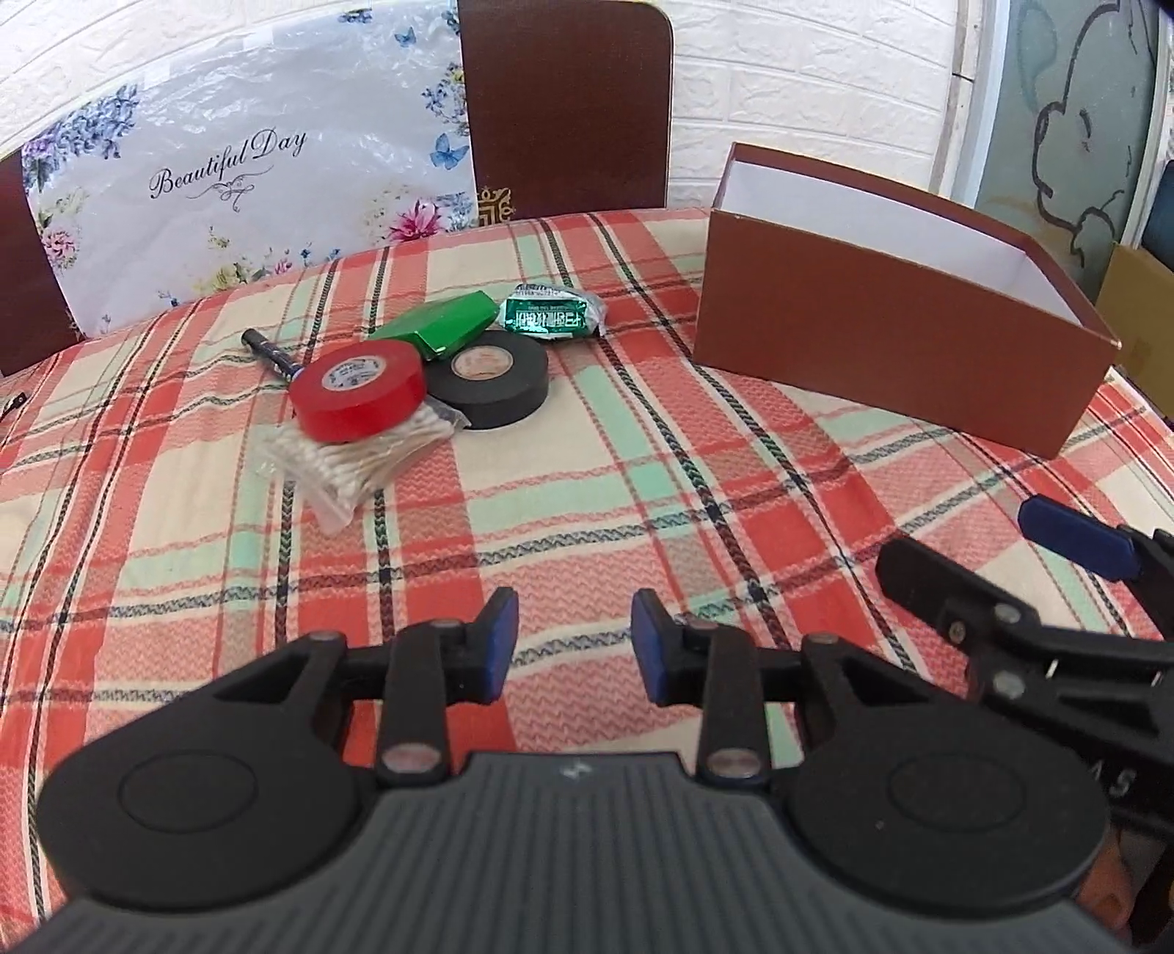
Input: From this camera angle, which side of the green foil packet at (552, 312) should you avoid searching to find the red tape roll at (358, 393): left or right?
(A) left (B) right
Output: B
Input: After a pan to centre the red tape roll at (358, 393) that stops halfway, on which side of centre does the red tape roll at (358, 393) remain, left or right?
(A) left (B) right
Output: A
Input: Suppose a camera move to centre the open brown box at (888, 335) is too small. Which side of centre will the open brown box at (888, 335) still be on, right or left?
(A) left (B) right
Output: B
